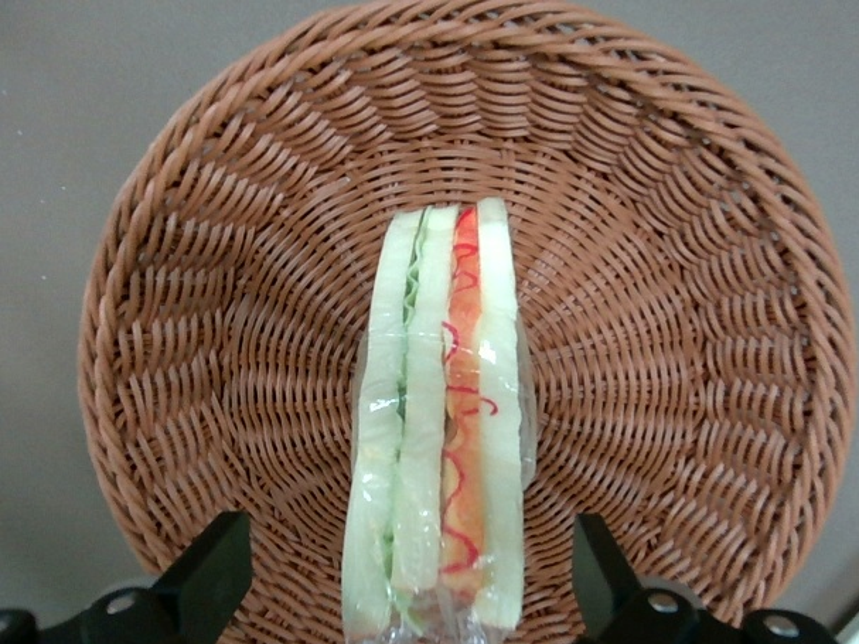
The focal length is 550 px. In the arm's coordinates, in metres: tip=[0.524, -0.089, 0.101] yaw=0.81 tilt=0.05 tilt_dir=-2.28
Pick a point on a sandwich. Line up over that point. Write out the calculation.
Sandwich: at (437, 440)
Spot straight below the gripper: (416, 522)
Offset right in the image ≈ 0.007 m
Offset up in the image ≈ 0.025 m
Image right, in the arm's axes = (cos(yaw), sin(yaw)) = (cos(0.81), sin(0.81)) = (0.689, 0.724)
Image up, in the arm's axes = (-sin(yaw), cos(yaw)) = (-0.724, 0.689)
Move = offset right * image right + offset up * image up = 0.007 * (0.689, 0.724) + 0.025 * (-0.724, 0.689) = (-0.013, 0.022) m
Goal = tip + move = (0.524, -0.089) + (-0.013, 0.022) = (0.511, -0.067) m
Distance to move = sqrt((-0.013)^2 + 0.022^2) = 0.026 m
Lined up before the move (within 0.02 m)? 0.026 >= 0.02, so no
